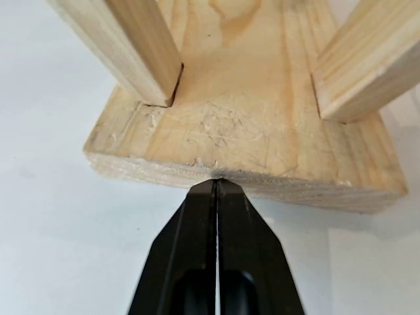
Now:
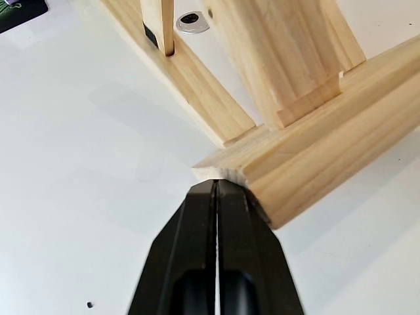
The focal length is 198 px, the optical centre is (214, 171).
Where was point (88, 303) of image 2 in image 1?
out of view
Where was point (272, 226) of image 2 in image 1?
on the gripper
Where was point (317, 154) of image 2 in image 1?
moved
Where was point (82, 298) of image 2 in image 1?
out of view
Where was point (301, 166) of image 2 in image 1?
moved
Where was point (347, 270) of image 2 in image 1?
out of view
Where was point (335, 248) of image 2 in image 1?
out of view
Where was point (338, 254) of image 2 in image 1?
out of view
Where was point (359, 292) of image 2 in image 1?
out of view
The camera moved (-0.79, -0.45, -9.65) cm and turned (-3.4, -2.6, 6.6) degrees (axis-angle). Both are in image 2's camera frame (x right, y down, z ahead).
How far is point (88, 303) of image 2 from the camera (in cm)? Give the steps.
Match in image 1: out of view, so can't triangulate
Depth by eye: about 15.9 cm
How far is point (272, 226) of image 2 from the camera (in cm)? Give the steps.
Match in image 1: it moves with the camera, so can't triangulate
Depth by eye: about 8.4 cm
